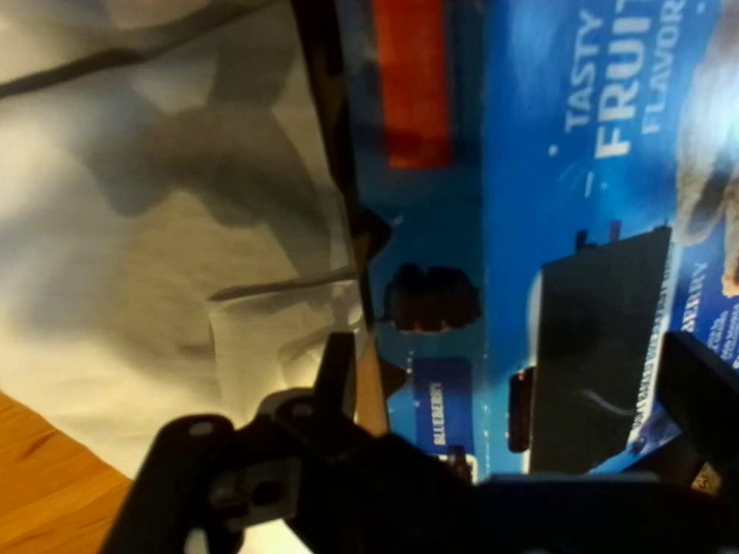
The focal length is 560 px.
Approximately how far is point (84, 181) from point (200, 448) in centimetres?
6.3

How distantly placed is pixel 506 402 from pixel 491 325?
28 millimetres

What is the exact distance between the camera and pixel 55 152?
0.120 meters

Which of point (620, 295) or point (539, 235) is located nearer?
point (539, 235)

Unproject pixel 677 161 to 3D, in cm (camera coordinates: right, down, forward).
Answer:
(7.9, -3.0, 14.1)

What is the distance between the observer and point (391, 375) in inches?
5.60

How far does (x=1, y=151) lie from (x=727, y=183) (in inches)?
7.00

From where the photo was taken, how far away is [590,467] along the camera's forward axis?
184 mm

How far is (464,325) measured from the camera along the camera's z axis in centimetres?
13.2

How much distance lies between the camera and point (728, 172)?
0.153m

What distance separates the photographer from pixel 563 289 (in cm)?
14.0

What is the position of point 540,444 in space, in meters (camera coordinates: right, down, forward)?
(0.050, 0.049, 0.163)

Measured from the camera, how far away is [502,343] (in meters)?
0.137

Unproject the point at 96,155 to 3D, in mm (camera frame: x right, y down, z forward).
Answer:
(-57, -26, 123)

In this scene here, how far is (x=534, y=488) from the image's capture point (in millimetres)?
91

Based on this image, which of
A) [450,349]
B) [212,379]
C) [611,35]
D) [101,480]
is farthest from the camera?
[101,480]

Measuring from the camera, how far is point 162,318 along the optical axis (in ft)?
0.502

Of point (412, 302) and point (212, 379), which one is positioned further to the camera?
point (212, 379)

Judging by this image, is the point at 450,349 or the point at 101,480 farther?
the point at 101,480

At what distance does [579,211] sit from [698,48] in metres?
0.047

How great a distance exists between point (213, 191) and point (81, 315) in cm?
4.4

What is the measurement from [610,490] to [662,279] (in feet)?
0.290

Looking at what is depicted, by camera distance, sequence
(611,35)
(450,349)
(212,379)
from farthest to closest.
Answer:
(212,379)
(450,349)
(611,35)
